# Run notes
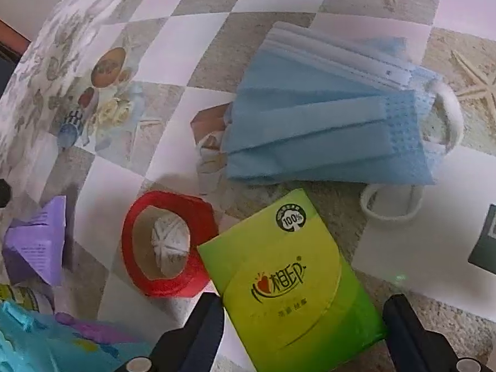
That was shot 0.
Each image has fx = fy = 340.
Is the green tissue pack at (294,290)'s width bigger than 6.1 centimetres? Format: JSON {"estimate": false}
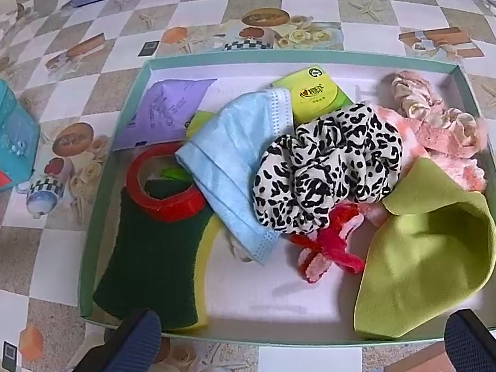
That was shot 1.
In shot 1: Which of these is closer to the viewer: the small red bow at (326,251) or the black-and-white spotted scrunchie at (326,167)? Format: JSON {"estimate": "black-and-white spotted scrunchie"}
